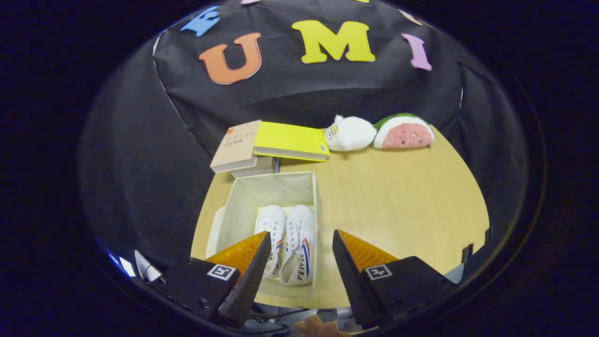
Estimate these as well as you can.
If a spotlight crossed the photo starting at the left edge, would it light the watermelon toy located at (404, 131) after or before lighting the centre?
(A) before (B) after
B
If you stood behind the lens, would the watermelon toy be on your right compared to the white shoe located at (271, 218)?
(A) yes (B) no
A
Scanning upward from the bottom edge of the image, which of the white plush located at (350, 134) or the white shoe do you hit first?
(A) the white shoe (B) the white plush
A
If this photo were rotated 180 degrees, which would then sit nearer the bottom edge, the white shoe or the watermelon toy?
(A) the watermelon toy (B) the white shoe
A
